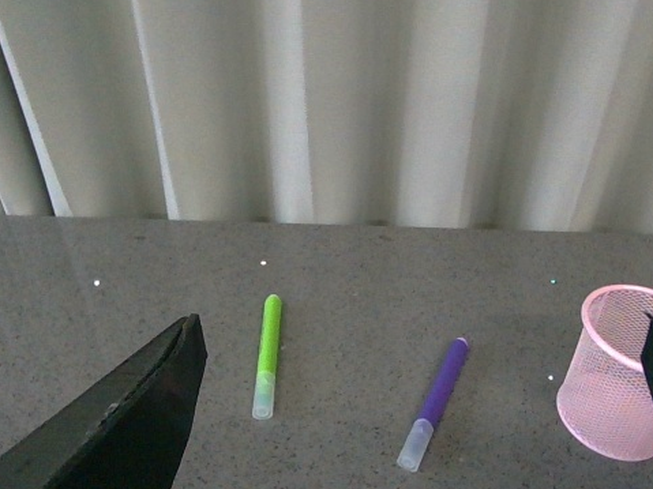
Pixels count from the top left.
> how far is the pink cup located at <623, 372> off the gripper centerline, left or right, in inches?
6.2 inches to the right.
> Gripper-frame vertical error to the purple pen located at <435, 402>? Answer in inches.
10.4 inches down.
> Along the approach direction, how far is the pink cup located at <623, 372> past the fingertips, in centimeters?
17.6 centimeters.
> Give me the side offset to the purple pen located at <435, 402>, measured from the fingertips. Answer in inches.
1.8 inches to the right.
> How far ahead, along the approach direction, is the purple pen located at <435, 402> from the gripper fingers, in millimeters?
219 millimeters.
